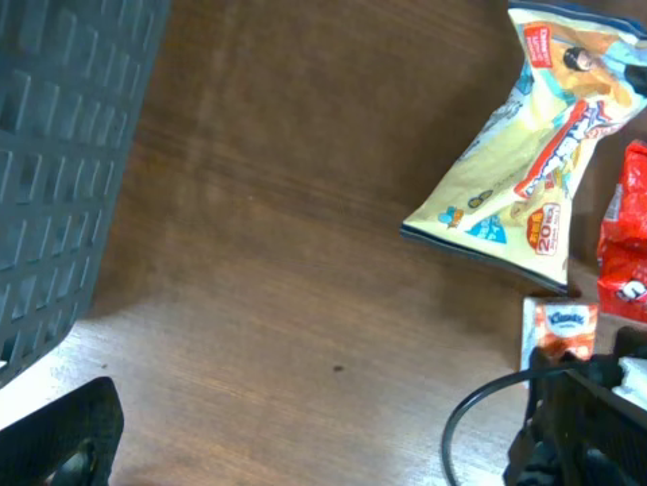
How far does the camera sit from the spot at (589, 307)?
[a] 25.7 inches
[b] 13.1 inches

b

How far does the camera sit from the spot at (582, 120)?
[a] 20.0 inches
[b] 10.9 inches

b

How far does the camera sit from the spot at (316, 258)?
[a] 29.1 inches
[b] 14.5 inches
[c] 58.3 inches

b

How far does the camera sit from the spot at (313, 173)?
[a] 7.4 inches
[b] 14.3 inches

b

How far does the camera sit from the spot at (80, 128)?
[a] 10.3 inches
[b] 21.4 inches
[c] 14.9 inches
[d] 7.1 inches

a

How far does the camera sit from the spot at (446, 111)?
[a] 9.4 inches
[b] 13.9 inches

b

